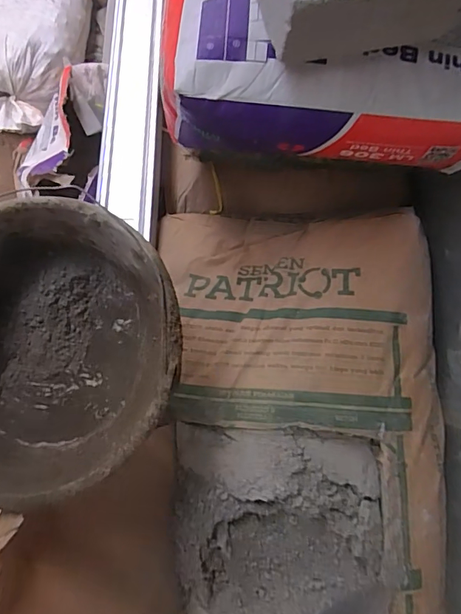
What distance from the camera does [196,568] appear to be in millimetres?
527

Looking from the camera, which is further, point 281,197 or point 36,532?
point 281,197

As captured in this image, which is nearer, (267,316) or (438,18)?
(438,18)

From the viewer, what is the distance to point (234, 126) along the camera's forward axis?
0.45m

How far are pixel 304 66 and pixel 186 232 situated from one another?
0.28 meters

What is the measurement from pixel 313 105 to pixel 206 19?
5.40 inches

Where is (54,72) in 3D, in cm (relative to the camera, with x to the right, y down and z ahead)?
(-40.7, -54.3, 97.4)

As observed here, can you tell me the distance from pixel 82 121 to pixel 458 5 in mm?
560

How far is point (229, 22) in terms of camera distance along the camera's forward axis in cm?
41.9

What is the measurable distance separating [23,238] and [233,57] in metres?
0.27

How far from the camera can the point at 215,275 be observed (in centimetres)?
59.9

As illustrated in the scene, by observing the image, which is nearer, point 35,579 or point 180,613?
point 35,579

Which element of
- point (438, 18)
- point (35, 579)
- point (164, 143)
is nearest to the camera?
point (438, 18)

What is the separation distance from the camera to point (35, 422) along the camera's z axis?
0.46 m

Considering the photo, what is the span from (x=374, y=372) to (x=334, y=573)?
20.8cm

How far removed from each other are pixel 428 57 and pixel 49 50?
0.88m

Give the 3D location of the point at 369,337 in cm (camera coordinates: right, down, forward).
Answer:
(14.9, 2.8, 52.5)

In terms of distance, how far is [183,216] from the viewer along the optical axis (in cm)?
64.6

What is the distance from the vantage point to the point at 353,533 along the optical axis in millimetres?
522

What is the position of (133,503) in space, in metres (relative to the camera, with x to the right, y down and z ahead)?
(-0.100, 0.194, 0.505)

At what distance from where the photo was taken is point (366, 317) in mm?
530

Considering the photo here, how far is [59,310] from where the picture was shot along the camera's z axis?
1.504ft

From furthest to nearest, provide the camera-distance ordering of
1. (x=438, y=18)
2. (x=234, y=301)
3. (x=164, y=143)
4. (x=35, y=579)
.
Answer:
(x=164, y=143) > (x=234, y=301) > (x=35, y=579) > (x=438, y=18)
